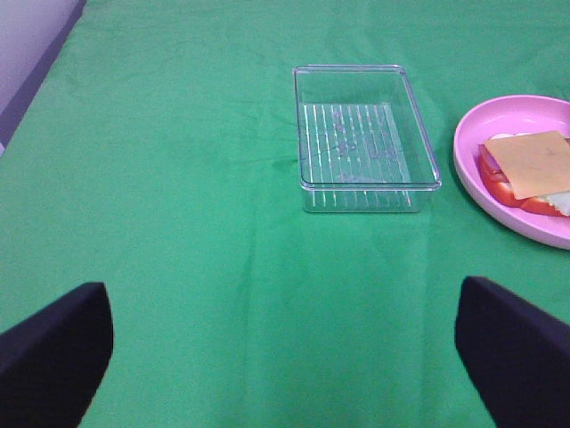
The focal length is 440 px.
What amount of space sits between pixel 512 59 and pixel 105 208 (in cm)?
57.3

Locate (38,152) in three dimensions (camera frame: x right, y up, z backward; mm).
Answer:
(-269, 46, -487)

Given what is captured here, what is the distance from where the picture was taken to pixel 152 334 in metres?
0.36

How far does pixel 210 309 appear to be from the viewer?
37.7cm

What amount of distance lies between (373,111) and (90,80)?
14.34 inches

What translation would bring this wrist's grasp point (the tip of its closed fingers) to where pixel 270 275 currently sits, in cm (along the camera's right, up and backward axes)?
(-1.2, -4.2, -27.9)

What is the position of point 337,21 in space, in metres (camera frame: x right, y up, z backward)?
(0.083, 0.265, -0.680)

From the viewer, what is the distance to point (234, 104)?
55.0 centimetres

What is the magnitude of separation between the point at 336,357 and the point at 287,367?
0.133ft

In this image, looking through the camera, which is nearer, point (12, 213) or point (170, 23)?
point (12, 213)

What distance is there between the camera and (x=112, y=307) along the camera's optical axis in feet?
1.24

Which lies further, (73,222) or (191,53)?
(191,53)

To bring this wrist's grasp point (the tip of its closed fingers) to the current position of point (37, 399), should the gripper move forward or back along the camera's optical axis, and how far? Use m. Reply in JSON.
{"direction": "back", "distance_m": 0.034}

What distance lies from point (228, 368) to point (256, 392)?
0.03 metres

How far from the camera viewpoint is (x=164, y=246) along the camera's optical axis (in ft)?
1.36

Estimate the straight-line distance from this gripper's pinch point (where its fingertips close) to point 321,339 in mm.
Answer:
260

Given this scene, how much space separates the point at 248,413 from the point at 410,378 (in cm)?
12.7

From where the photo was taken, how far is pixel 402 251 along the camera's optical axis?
42.0cm

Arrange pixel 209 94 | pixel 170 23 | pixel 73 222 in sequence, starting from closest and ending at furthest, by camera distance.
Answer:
pixel 73 222 → pixel 209 94 → pixel 170 23

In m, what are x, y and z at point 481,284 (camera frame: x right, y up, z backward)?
(0.050, -0.023, -0.111)

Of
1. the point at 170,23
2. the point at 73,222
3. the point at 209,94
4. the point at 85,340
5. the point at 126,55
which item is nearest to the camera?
the point at 85,340

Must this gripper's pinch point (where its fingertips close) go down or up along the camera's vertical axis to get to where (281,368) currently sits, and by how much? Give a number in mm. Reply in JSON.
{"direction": "down", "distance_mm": 105}

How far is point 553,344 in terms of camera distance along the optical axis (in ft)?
0.28

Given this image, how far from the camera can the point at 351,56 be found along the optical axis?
2.043 ft

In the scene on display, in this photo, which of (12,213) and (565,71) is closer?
(12,213)

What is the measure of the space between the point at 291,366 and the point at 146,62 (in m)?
0.45

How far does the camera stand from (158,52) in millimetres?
616
